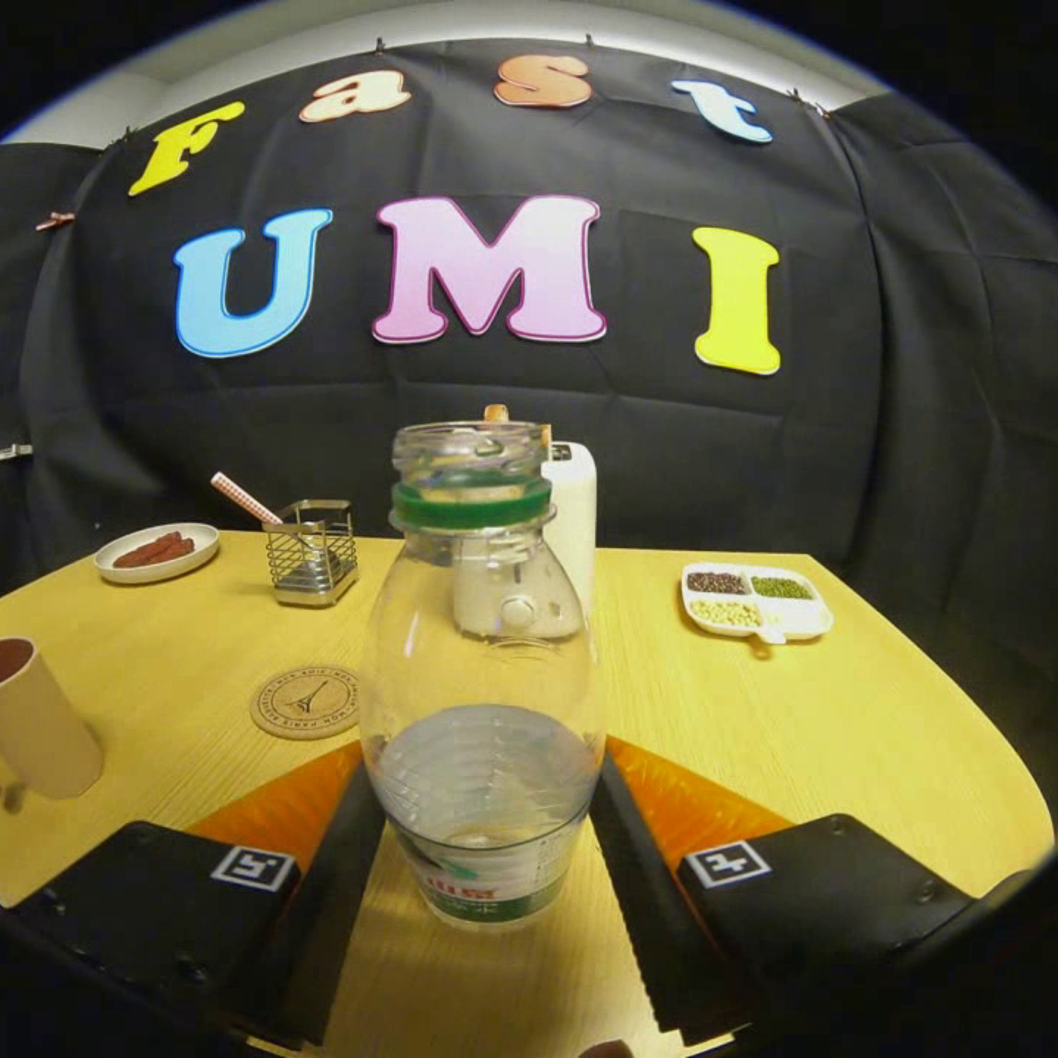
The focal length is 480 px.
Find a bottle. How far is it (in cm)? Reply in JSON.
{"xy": [481, 717], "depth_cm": 9.3}
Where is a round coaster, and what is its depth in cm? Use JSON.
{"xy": [304, 707], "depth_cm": 31.4}
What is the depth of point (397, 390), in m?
0.684
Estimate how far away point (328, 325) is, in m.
0.654
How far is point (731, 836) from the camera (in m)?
0.078
